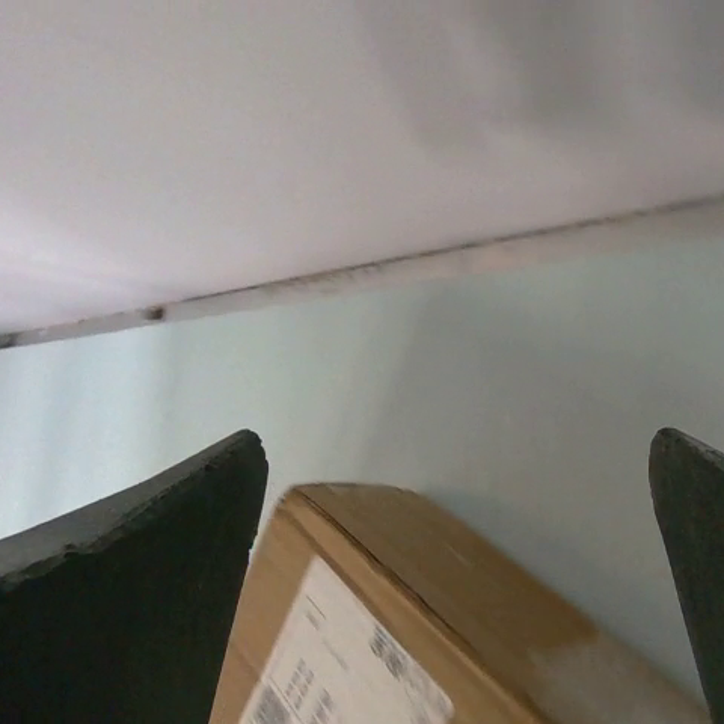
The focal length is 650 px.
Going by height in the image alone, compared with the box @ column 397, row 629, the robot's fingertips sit higher.
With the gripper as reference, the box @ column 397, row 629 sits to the left.
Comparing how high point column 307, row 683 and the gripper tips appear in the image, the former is lower.
